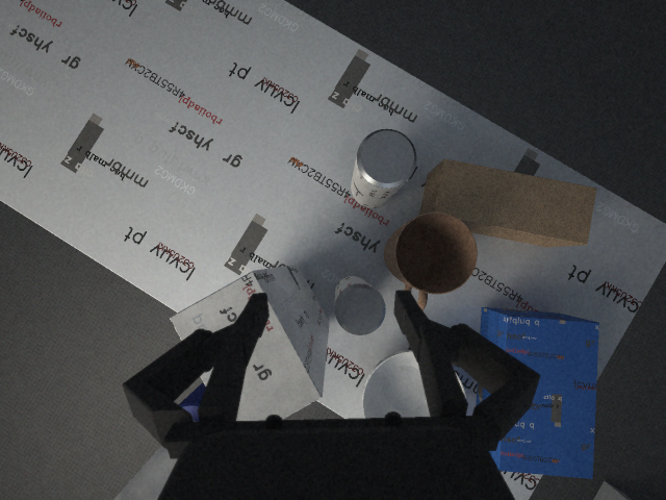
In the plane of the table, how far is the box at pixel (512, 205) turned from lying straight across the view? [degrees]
~11 degrees

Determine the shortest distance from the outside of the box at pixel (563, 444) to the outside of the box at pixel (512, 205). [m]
~0.098m

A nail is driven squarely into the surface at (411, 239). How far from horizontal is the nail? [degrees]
~90 degrees

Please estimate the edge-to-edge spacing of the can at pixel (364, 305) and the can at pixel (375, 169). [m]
~0.106m

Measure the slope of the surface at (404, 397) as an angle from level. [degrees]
~0 degrees

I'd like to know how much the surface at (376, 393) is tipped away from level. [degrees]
~36 degrees

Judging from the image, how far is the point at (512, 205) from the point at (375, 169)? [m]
~0.195m

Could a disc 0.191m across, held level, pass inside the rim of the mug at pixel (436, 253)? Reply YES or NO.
NO

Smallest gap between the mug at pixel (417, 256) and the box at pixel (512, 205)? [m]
~0.008m

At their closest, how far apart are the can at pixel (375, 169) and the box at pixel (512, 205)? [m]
~0.046m

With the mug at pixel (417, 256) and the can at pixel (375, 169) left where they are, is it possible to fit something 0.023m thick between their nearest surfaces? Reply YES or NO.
YES

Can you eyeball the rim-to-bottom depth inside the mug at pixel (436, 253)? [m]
~0.108m

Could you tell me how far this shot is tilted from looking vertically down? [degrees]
~2 degrees

